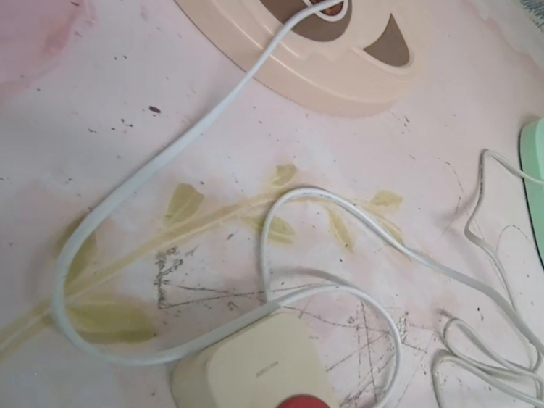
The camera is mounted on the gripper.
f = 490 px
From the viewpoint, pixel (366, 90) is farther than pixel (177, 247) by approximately 2.8 inches.
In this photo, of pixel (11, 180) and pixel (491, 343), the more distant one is pixel (491, 343).
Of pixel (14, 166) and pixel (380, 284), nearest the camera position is pixel (14, 166).
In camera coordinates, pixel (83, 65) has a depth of 9.2 inches.
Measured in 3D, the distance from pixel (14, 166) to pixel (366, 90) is 7.0 inches.
